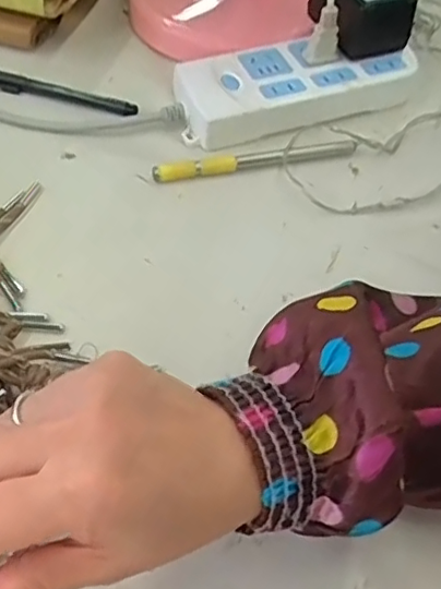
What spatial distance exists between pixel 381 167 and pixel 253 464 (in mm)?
309

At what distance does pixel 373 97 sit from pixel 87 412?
0.380m

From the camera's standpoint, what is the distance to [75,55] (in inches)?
21.97

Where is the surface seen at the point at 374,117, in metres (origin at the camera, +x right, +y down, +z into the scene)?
(0.115, -0.132, 0.492)

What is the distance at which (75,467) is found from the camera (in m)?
0.190

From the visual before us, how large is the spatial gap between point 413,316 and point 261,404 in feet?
0.484

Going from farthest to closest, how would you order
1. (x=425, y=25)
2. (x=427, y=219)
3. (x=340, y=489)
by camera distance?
(x=425, y=25)
(x=427, y=219)
(x=340, y=489)

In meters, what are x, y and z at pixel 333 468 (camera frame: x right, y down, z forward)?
(0.043, 0.067, 0.243)

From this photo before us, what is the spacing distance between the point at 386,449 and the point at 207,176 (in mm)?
274

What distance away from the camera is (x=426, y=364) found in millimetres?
281

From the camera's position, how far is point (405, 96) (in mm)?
505

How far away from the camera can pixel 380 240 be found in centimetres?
43.2

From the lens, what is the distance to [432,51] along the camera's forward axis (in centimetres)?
56.2

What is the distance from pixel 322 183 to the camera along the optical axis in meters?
0.459

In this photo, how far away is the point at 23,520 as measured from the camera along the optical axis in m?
0.182

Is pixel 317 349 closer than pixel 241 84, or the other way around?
pixel 317 349

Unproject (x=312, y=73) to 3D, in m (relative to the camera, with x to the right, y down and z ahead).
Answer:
(0.069, -0.166, 0.496)

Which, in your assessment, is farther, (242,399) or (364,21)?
(364,21)

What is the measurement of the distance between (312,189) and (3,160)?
228 mm

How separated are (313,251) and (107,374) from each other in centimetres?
24.3

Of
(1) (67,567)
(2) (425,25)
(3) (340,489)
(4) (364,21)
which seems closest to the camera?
(1) (67,567)

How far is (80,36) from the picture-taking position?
568 millimetres

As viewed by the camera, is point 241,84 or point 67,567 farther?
point 241,84
